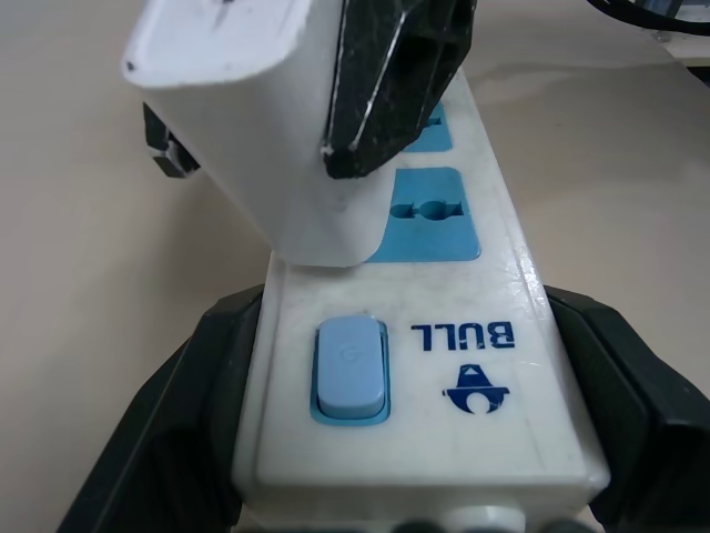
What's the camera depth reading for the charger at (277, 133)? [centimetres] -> 5 centimeters
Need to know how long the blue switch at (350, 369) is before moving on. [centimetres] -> 2 centimeters
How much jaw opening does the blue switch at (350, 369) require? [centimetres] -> 1 centimeter
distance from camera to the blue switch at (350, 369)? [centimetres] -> 7 centimeters
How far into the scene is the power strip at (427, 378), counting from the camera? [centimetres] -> 7 centimeters
